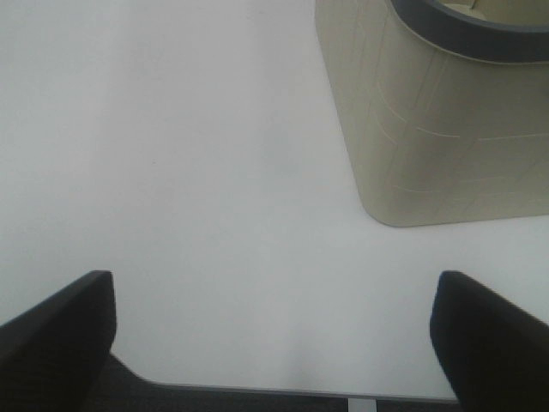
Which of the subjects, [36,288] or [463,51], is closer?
[463,51]

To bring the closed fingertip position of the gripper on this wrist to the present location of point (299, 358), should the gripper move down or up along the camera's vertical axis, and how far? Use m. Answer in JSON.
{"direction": "down", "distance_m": 0.092}

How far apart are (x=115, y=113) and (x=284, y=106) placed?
7.04 inches

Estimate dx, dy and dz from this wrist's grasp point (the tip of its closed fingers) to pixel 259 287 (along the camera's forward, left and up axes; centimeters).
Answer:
(22.9, 1.3, -4.7)

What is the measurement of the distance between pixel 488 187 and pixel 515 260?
0.269 feet

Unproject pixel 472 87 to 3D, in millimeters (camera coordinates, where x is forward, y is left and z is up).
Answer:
(228, -104, 54)

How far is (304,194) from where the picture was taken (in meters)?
0.400

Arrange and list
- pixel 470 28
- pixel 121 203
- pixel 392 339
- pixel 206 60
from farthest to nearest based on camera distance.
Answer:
pixel 206 60, pixel 121 203, pixel 392 339, pixel 470 28

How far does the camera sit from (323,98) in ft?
1.544

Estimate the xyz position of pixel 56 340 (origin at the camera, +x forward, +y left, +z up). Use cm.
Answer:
(8.9, 4.5, -3.1)

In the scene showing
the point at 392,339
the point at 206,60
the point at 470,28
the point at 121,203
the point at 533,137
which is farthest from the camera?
the point at 206,60

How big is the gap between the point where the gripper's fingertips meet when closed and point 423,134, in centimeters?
18.8

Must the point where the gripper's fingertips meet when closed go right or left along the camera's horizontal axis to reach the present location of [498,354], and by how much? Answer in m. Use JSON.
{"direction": "right", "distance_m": 0.047}

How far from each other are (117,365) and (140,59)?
0.339 meters

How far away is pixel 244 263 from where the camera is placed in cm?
36.1

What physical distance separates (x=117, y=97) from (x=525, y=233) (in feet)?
1.387

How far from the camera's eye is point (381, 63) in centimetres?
28.0

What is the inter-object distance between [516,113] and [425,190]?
3.51 inches

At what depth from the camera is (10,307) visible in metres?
0.339

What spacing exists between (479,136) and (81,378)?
0.250 metres

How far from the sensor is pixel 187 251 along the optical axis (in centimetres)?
36.7

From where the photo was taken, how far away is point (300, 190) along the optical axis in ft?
1.322

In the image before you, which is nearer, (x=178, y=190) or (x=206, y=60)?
(x=178, y=190)

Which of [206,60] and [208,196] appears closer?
[208,196]

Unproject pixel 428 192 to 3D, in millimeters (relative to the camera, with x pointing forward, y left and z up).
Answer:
(326, -116, -1)

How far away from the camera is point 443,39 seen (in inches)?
8.06

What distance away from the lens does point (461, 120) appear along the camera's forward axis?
9.92 inches
